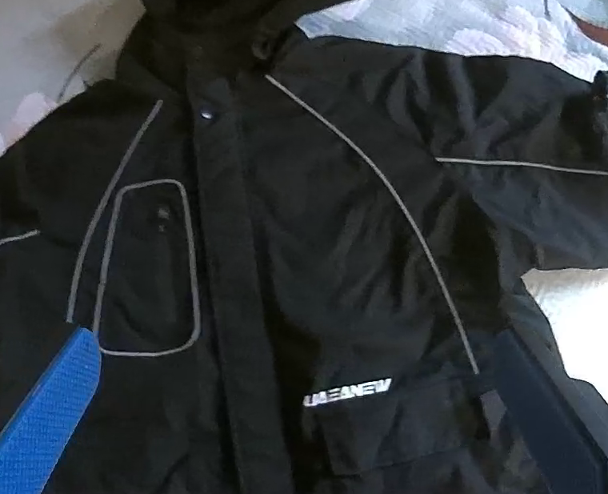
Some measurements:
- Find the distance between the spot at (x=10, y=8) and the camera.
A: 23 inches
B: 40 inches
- A
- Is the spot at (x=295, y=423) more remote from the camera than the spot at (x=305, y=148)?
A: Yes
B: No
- B
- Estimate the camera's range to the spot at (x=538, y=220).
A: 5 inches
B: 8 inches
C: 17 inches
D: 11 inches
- C
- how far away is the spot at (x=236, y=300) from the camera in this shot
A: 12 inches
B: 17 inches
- B
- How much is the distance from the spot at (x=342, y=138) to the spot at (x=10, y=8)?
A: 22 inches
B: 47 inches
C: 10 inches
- A
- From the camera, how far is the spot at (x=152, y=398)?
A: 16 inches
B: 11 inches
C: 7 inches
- A
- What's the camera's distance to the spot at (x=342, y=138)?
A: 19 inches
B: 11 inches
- A
